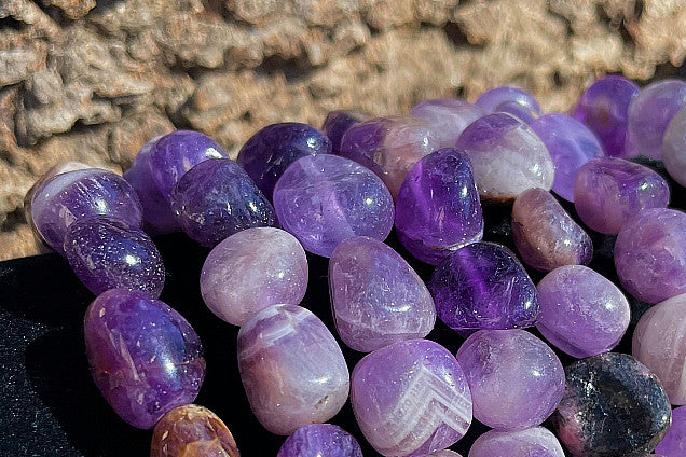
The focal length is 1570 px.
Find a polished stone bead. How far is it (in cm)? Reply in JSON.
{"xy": [141, 355], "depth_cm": 15.1}
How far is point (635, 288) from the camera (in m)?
0.17
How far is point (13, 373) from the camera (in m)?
0.16
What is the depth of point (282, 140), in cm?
17.2
